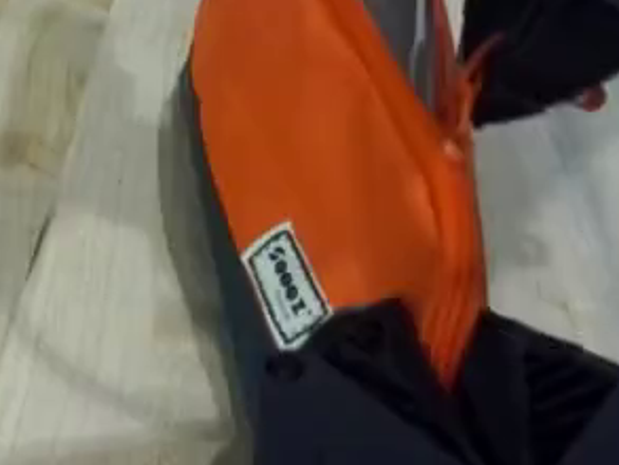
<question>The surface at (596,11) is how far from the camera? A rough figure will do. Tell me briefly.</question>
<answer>16 cm.</answer>
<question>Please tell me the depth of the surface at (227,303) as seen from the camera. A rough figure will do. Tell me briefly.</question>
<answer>Roughly 27 cm.</answer>
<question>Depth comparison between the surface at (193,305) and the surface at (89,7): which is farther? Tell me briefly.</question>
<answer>the surface at (89,7)</answer>
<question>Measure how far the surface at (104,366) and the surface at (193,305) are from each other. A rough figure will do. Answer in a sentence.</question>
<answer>My estimate is 4 cm.</answer>
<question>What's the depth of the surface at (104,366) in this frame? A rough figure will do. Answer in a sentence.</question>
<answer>The depth is 24 cm.</answer>
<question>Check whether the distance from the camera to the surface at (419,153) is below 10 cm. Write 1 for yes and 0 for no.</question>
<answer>0</answer>
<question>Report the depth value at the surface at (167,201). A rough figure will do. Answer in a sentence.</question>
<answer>That's 30 cm.</answer>
